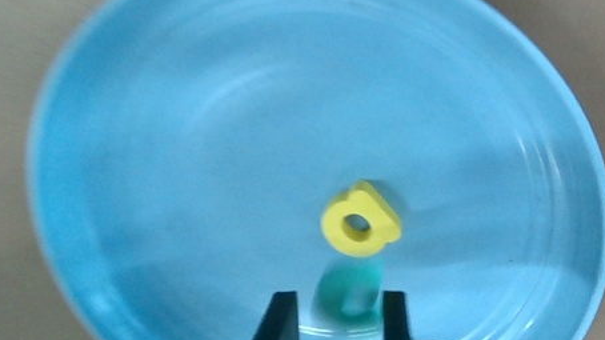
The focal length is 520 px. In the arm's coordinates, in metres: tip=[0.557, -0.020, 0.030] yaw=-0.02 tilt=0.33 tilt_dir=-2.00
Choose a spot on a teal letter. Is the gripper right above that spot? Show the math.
Teal letter: at (348, 294)
Where the gripper would land: (356, 255)
Offset right in the image ≈ -0.005 m
Offset up in the image ≈ -0.018 m
Image right, in the arm's axes = (cos(yaw), sin(yaw)) = (cos(-0.02), sin(-0.02)) = (1.000, -0.020)
Image up, in the arm's axes = (-sin(yaw), cos(yaw)) = (0.020, 1.000)
Move = offset right · image right + offset up · image up = -0.005 · (1.000, -0.020) + (-0.018) · (0.020, 1.000) = (-0.005, -0.018) m
New position = tip + move = (0.557, -0.020) + (-0.005, -0.018) = (0.552, -0.038) m
Distance to move = √((-0.005)² + (-0.018)²) = 0.019 m
Lined up (within 0.02 m)? 0.019 < 0.02, so yes
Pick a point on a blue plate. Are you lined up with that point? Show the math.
Blue plate: at (143, 136)
Where the gripper would land: (356, 255)
Offset right in the image ≈ -0.076 m
Offset up in the image ≈ 0.047 m
Image right, in the arm's axes = (cos(yaw), sin(yaw)) = (cos(-0.02), sin(-0.02)) = (1.000, -0.020)
Image up, in the arm's axes = (-sin(yaw), cos(yaw)) = (0.020, 1.000)
Move = offset right · image right + offset up · image up = -0.076 · (1.000, -0.020) + 0.047 · (0.020, 1.000) = (-0.075, 0.049) m
New position = tip + move = (0.557, -0.020) + (-0.075, 0.049) = (0.482, 0.029) m
Distance to move = √((-0.075)² + 0.049²) = 0.090 m
Lined up (within 0.02 m)? 0.090 ≥ 0.02, so no
